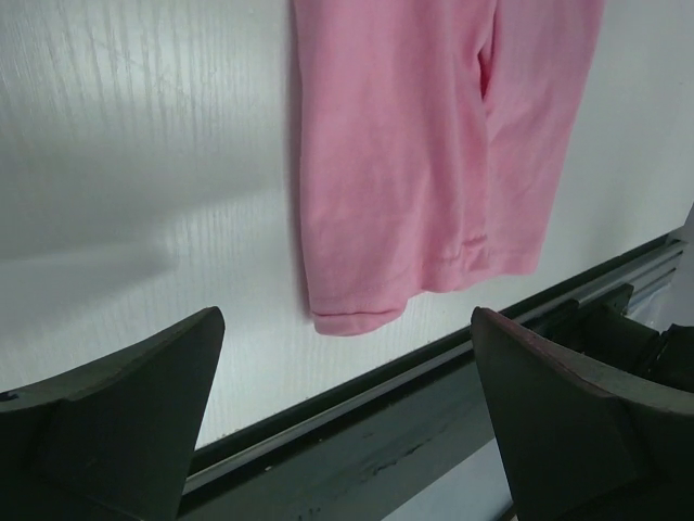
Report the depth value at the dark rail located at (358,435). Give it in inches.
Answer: 11.1 inches
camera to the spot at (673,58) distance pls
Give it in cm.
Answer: 34.9 centimetres
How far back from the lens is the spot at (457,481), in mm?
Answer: 419 millimetres
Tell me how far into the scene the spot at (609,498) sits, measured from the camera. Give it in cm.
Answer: 6.9 centimetres
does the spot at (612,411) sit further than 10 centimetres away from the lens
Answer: Nope
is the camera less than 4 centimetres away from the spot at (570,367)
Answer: Nope
